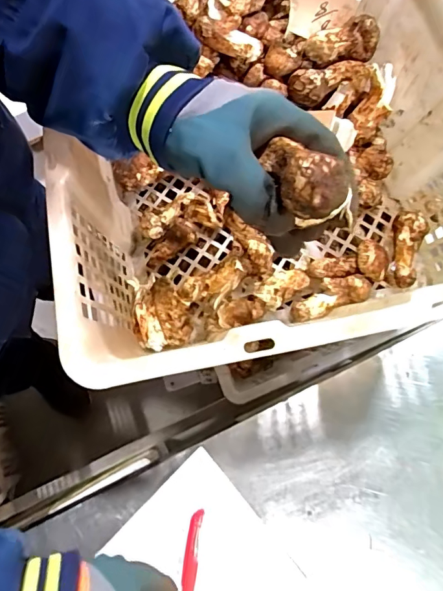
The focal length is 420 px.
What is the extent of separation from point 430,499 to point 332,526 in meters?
0.092

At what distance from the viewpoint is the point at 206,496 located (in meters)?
0.441

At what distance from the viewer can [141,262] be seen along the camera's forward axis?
44.2 cm

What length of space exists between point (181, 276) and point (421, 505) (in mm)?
298

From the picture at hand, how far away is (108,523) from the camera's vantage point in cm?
43.3

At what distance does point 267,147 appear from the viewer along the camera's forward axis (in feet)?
0.788

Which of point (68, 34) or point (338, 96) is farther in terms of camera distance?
point (338, 96)

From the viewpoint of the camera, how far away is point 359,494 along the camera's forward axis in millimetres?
443

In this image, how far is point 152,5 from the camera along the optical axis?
21.5 centimetres

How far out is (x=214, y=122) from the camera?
230 mm

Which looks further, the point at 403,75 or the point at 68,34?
the point at 403,75

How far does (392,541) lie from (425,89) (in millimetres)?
410

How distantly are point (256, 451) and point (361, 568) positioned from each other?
12.1cm

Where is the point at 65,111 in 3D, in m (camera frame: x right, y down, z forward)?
(-0.095, -0.113, 0.234)

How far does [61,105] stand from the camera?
0.756ft

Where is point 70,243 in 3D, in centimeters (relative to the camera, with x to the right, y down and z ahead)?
(-10.2, -3.8, 27.9)

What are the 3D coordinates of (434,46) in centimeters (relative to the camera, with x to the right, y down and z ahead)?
(19.5, -23.1, 35.6)

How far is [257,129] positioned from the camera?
235mm

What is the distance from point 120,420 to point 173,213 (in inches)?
33.08

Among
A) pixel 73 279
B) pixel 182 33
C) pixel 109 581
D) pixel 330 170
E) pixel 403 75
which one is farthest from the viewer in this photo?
pixel 403 75

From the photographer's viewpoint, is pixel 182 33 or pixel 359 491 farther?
pixel 359 491

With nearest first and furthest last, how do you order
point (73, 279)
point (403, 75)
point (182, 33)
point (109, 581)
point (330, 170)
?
point (330, 170) < point (182, 33) < point (73, 279) < point (109, 581) < point (403, 75)
